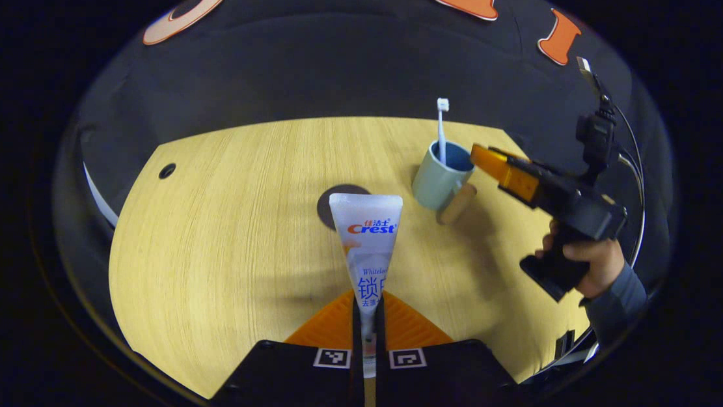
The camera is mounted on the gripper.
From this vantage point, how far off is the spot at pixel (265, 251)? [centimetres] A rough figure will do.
28
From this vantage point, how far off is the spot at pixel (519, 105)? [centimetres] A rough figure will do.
43
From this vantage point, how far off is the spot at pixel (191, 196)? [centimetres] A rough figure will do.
31
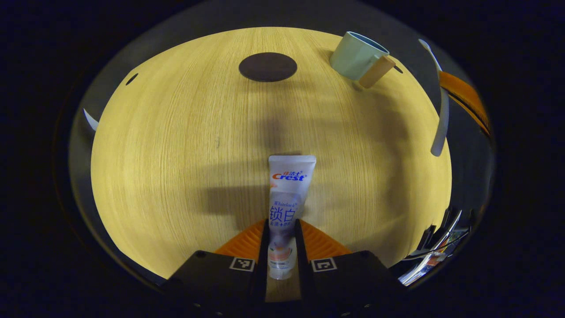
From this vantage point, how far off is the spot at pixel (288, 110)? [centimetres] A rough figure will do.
16
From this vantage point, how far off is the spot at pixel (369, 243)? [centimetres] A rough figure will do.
15
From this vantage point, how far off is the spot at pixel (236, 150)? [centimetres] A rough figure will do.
15
